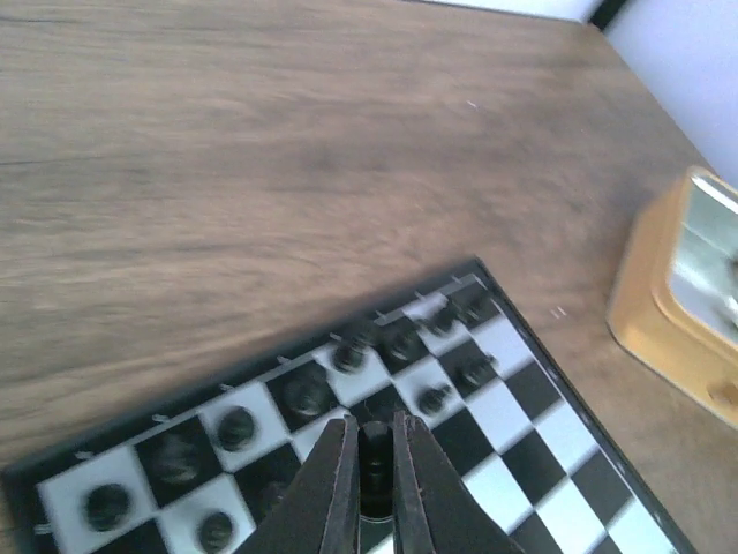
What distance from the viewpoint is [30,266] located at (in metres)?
0.24

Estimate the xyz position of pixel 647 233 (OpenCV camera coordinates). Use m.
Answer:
(0.234, -0.040, 0.382)

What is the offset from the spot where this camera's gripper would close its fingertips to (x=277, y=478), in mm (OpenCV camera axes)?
(-45, 56, 112)

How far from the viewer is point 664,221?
36.7cm

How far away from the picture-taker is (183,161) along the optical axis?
302mm

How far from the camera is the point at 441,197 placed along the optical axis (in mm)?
359

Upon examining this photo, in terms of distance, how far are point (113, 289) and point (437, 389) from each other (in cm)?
18.6

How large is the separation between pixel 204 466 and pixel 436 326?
0.476 ft

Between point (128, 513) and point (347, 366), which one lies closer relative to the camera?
point (128, 513)

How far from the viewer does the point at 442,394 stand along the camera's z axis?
25.3 cm

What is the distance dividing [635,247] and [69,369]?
415 millimetres

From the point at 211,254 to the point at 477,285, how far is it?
0.563 ft

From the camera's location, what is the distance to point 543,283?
0.35m

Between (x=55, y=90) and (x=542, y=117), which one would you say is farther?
(x=542, y=117)

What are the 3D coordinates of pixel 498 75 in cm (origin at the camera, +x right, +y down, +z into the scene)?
(13.5, -22.2, 48.5)

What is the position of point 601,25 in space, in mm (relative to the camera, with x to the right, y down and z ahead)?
(341, -382, 669)

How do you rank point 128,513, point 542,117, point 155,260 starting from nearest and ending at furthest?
point 128,513
point 155,260
point 542,117

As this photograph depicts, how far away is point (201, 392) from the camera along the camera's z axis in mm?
216

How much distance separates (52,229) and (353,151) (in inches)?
8.20

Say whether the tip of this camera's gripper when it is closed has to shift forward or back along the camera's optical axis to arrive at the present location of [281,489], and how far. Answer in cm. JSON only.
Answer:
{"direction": "forward", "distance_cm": 10.8}

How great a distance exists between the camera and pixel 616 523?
0.25m

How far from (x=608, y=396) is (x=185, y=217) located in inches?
12.05

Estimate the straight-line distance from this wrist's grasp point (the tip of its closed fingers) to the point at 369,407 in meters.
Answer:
0.14

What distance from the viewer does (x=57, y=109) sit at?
11.47 inches

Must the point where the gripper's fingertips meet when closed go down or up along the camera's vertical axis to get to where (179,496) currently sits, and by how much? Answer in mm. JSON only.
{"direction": "down", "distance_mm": 57}

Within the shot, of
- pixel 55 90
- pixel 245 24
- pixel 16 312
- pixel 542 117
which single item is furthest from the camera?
pixel 542 117

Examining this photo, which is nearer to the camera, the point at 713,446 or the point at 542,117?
the point at 713,446
